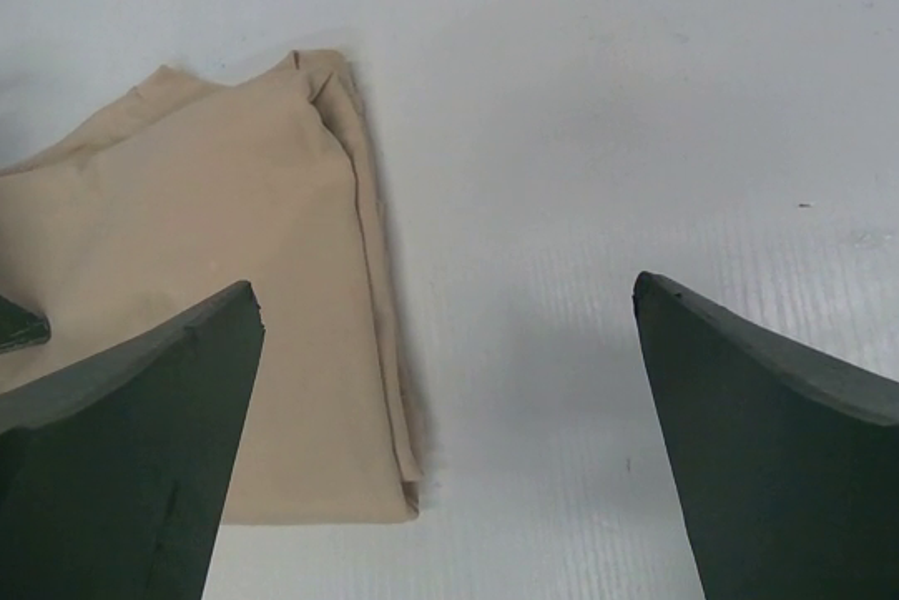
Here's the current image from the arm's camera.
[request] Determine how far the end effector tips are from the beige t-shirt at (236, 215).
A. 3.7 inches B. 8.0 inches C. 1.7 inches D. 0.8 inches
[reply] B
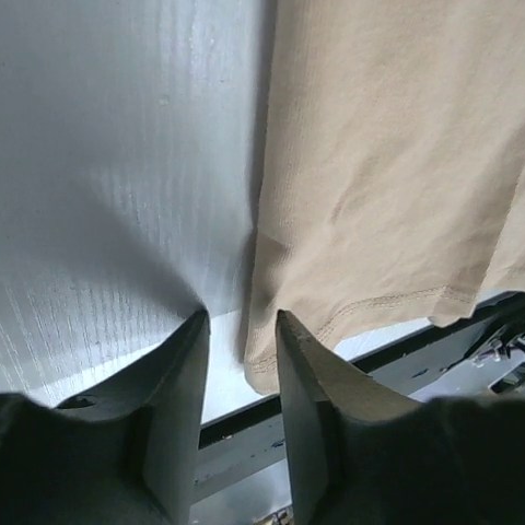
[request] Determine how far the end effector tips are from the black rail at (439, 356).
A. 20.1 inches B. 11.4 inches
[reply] B
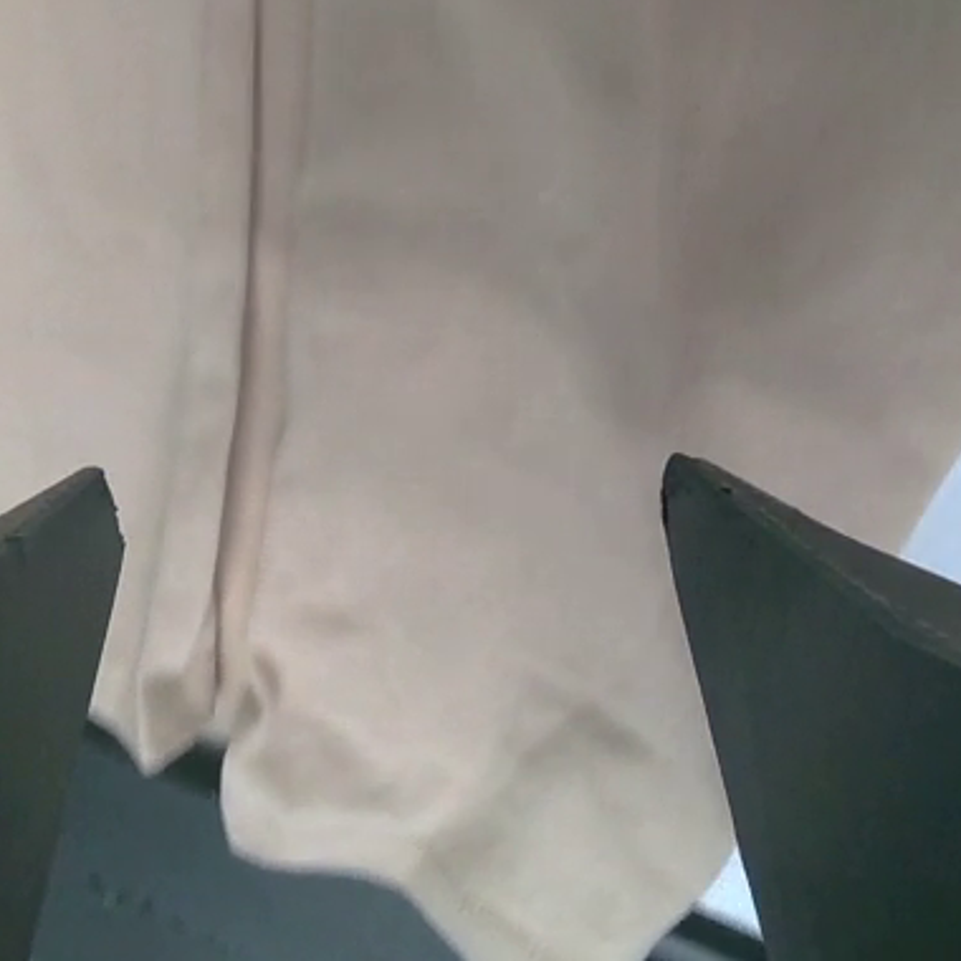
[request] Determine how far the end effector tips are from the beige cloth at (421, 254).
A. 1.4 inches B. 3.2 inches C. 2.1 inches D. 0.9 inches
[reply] C
